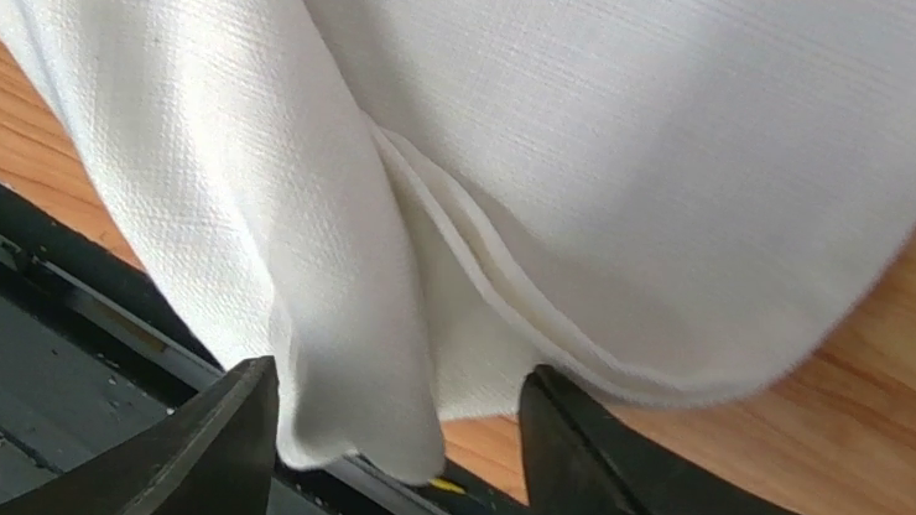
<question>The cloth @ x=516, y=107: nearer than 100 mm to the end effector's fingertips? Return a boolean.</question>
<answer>True</answer>
